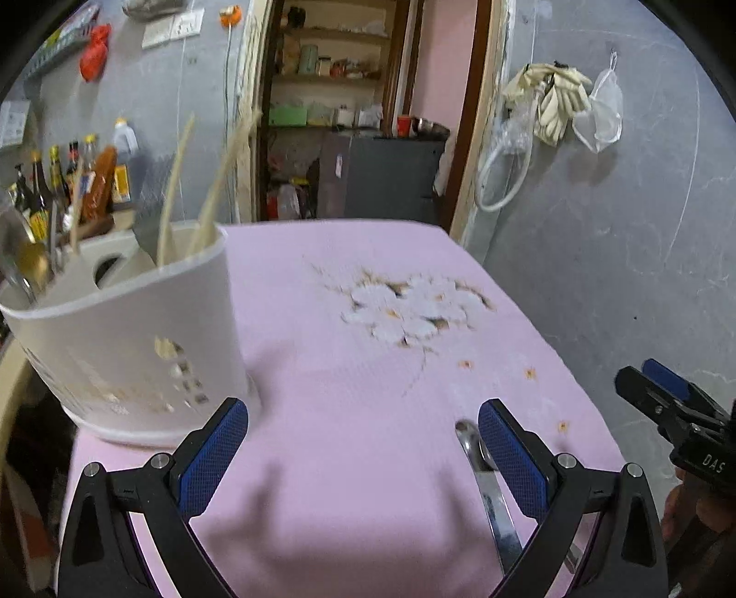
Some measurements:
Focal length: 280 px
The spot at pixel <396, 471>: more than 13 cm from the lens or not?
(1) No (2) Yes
2
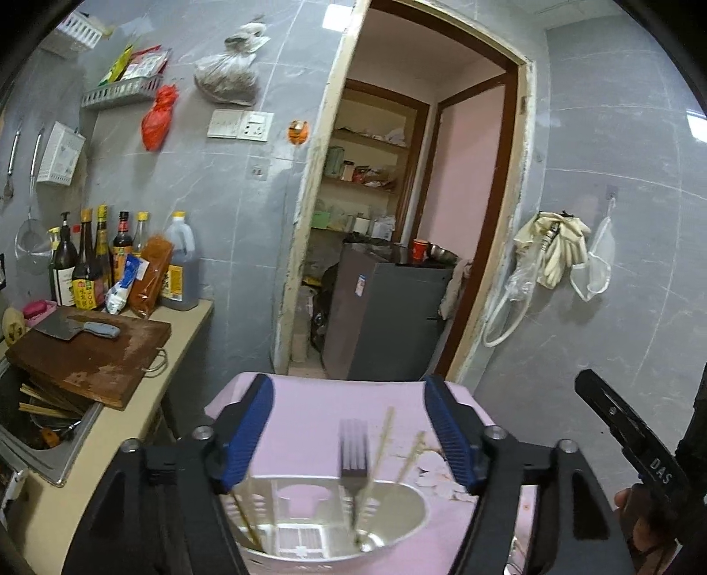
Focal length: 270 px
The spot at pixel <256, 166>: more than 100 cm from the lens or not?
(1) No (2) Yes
1
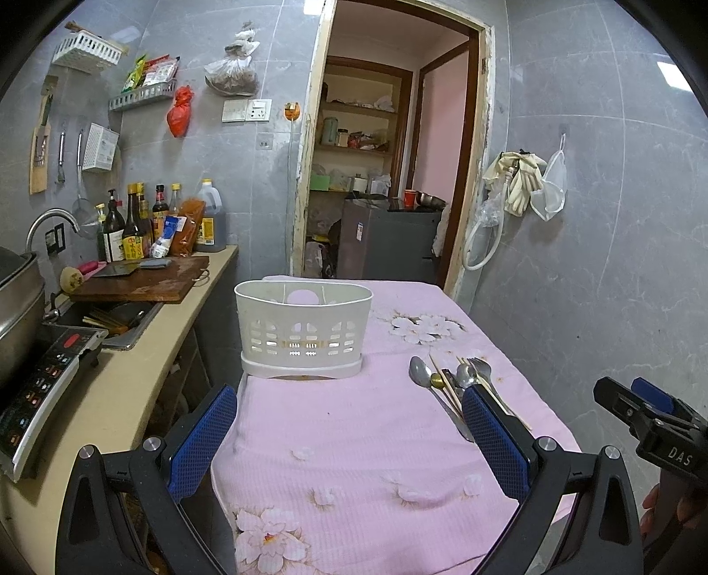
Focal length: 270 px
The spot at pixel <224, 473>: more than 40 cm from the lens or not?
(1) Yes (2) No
2
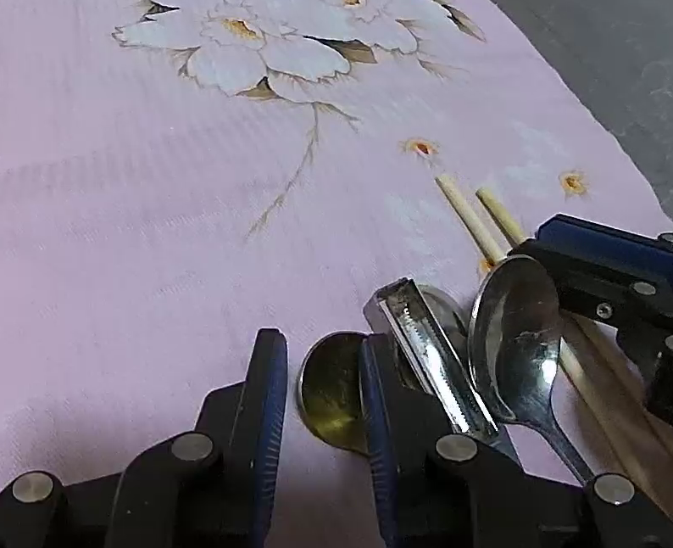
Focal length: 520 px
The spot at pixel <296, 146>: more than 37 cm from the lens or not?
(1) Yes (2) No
2
